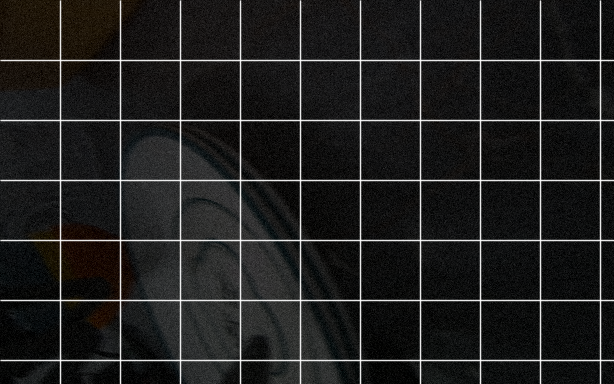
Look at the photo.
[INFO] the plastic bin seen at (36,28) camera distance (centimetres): 13.0
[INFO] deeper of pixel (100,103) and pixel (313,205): pixel (100,103)
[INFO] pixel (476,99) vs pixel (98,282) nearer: pixel (476,99)
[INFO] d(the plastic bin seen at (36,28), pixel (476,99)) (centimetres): 19.0
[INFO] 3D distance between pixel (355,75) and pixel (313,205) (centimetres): 4.9
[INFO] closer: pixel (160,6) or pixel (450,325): pixel (450,325)
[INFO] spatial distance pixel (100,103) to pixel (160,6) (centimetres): 15.4
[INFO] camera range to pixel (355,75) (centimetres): 8.2
